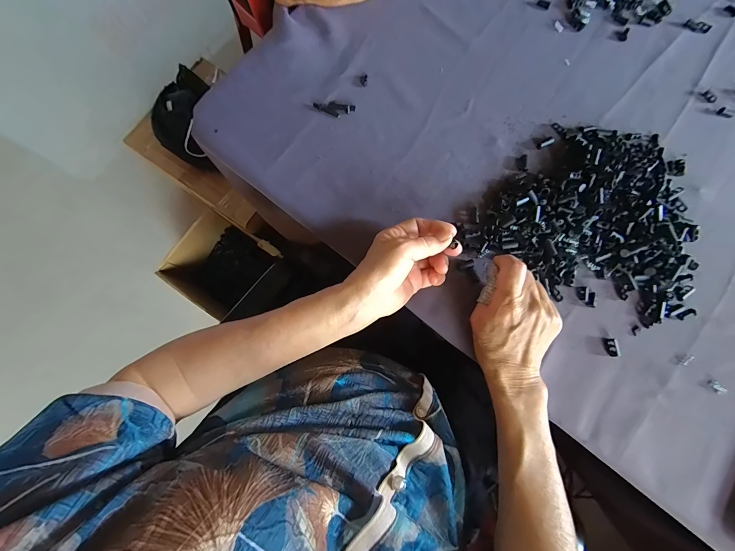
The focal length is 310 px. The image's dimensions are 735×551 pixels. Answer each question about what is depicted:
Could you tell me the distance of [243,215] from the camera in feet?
2.256

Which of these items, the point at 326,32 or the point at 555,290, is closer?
the point at 555,290

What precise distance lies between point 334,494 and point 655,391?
0.335 metres

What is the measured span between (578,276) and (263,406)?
14.07 inches

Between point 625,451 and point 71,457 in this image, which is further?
point 625,451

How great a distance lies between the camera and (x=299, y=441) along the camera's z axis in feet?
0.832

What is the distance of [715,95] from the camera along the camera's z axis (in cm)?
37.9

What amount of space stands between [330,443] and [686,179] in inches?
19.06

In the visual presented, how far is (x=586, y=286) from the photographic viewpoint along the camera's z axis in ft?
1.104

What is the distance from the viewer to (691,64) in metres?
0.392

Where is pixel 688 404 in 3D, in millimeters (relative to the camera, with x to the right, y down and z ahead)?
(326, 131, 314)

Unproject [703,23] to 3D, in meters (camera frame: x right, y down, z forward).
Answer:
(0.433, -0.324, 0.398)

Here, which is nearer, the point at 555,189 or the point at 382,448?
the point at 382,448

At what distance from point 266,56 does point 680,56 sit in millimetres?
532

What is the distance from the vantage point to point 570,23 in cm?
40.5

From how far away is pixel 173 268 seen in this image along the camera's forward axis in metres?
0.745

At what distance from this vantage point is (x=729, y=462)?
11.95 inches

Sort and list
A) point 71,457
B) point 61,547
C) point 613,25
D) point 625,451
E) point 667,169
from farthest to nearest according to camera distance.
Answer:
point 613,25 > point 667,169 > point 625,451 > point 71,457 > point 61,547

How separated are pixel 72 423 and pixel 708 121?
2.298 ft

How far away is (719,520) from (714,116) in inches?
17.51

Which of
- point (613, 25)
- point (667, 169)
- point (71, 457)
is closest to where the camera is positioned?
point (71, 457)

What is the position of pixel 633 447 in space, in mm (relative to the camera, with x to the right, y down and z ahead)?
(266, 172, 309)

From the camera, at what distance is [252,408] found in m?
0.298
